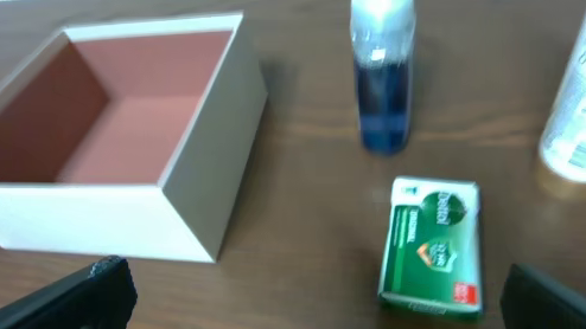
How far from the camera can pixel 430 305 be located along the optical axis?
21.5 centimetres

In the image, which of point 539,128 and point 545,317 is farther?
point 539,128

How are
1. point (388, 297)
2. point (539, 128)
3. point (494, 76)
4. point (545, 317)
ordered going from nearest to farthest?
1. point (545, 317)
2. point (388, 297)
3. point (539, 128)
4. point (494, 76)

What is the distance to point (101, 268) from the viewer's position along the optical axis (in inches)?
3.57

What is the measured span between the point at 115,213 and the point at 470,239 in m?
0.22

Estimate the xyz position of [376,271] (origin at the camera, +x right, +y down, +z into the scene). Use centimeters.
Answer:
(5.6, 7.2, 25.7)

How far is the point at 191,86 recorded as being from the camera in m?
0.41

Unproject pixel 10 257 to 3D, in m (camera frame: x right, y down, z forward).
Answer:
(-0.230, 0.076, 0.326)

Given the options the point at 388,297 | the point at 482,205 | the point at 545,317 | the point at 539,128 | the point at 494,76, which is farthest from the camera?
the point at 494,76

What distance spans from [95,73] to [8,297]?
22.8cm

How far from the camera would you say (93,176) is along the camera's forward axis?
0.37 metres

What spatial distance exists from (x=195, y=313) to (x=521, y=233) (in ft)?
0.74

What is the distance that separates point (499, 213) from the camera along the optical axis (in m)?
0.27

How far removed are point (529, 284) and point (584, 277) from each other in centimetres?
19.9

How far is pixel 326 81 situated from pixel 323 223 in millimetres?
170

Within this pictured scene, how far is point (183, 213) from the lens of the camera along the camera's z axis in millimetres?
238

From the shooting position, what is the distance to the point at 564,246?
0.24 m

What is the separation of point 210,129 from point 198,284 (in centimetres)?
11.0

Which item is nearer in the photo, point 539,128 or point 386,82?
point 386,82

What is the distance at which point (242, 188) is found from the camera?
1.068 ft

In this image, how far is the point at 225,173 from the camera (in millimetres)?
297

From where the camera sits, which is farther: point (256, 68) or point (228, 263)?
point (256, 68)

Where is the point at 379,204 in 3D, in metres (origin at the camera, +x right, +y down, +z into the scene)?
(0.066, 0.030, 0.291)
